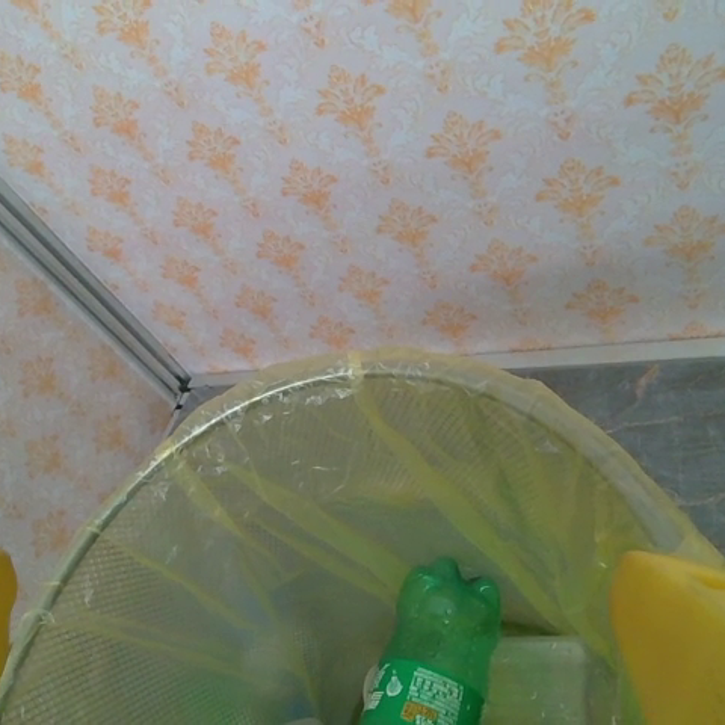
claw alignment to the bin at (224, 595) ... 0.047 m to the left, 0.174 m down
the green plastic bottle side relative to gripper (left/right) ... right
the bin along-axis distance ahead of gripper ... 0.154 m
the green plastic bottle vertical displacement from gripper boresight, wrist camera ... 0.214 m down
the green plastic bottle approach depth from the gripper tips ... 0.141 m
